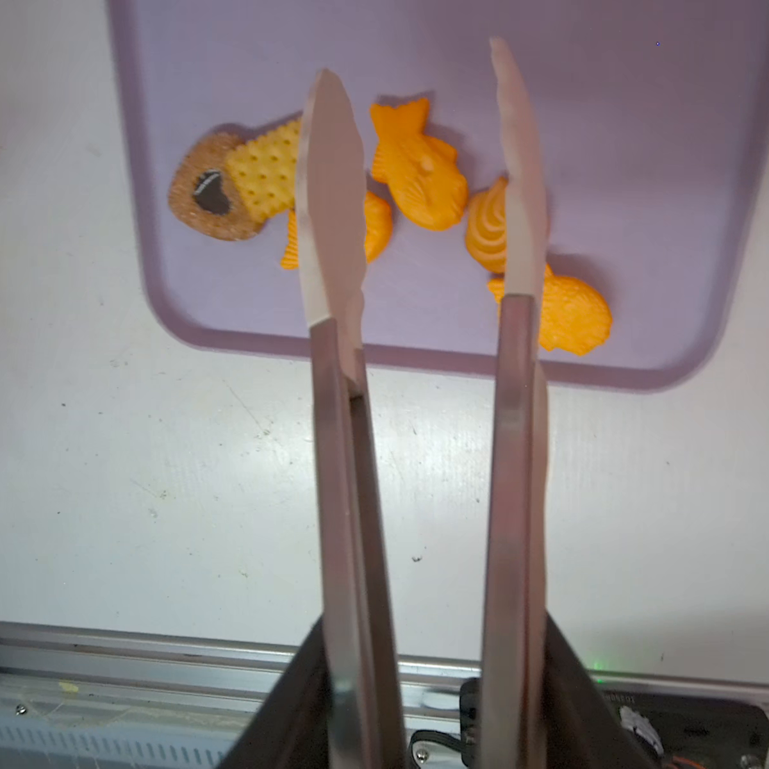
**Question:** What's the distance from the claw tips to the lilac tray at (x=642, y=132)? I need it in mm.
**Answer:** 220 millimetres.

